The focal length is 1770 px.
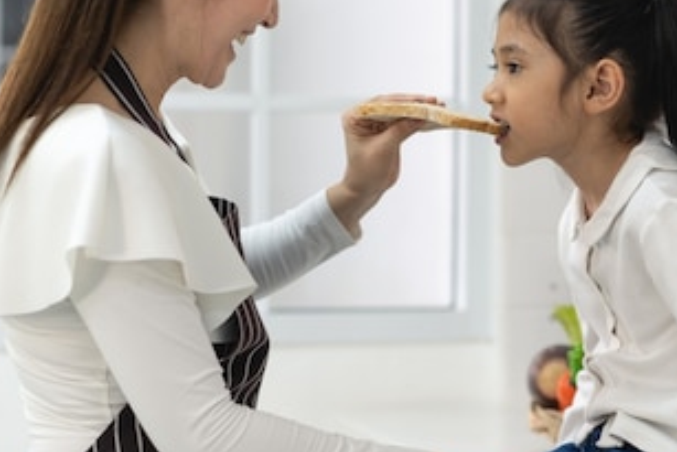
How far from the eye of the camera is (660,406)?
1.67 m

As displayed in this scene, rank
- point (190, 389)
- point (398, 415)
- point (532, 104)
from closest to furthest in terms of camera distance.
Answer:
point (190, 389), point (532, 104), point (398, 415)

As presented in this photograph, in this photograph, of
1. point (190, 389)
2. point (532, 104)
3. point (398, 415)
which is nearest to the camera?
point (190, 389)

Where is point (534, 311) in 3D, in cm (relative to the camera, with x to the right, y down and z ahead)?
(33, 14, 294)

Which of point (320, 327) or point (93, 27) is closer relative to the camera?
point (93, 27)

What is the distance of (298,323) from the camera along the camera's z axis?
2885mm

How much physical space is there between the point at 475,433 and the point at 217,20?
1166mm

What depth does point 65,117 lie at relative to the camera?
1449 millimetres

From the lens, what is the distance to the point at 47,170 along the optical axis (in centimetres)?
143

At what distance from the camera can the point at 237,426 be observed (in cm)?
141

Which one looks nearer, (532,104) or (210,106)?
(532,104)

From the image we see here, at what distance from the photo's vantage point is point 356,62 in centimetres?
304

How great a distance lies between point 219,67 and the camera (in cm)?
156

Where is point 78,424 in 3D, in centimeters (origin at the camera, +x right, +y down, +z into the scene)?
(-22, 17, 150)

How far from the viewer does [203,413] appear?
4.60ft

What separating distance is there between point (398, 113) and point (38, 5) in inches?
17.7

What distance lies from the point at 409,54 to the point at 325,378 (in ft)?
1.91

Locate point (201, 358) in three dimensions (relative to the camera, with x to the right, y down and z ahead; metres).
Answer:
(-0.11, 0.11, 1.41)

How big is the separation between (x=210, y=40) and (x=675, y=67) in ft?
1.65

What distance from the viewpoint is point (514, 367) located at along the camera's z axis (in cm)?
294

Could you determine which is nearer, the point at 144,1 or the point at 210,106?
the point at 144,1

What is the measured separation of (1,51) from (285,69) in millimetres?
535

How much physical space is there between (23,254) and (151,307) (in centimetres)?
12
